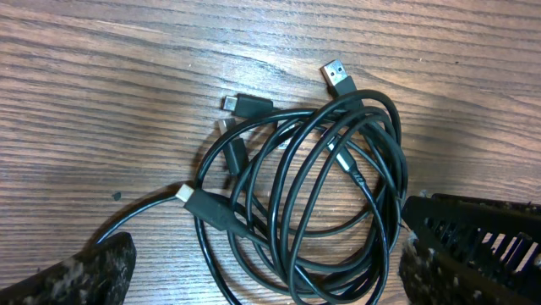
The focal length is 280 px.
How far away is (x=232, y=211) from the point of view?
0.15 meters

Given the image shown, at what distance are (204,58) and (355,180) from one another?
11.8 cm

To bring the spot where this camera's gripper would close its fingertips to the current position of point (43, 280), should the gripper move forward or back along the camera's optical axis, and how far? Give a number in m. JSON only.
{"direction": "back", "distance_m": 0.034}

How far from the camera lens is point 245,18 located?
15.2 centimetres

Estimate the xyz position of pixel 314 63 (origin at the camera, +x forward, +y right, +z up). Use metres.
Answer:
(0.168, 0.027, 0.055)

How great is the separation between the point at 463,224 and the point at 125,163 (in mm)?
179

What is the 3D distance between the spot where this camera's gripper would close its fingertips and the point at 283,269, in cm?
5.8

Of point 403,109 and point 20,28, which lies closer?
point 20,28

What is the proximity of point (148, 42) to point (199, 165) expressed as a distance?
2.74 inches

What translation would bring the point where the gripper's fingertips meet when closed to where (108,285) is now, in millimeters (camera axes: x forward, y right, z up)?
(-13, -48, -6)

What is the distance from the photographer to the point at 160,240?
0.517 feet

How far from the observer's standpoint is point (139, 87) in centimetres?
14.3

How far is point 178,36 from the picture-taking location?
0.473 ft

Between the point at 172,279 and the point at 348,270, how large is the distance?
116mm

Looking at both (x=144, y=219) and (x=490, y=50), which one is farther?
(x=490, y=50)

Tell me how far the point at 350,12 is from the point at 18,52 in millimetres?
177

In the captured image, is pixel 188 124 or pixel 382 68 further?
pixel 382 68

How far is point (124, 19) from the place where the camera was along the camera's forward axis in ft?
0.45

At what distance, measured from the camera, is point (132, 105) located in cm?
14.3

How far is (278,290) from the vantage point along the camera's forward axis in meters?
0.18

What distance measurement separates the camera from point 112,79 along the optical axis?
0.14 meters

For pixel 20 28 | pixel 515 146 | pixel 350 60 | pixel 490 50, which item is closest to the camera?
pixel 20 28

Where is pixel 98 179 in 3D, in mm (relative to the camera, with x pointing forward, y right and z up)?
(144, -91, -14)

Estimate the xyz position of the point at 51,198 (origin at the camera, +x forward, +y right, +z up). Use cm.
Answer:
(13.9, -11.3, -2.3)

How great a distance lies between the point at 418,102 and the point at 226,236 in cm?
16.1

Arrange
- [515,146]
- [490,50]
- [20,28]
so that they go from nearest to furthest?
1. [20,28]
2. [490,50]
3. [515,146]

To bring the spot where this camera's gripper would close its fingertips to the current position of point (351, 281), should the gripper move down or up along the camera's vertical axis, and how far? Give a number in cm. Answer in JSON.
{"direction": "down", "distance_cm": 5.7}
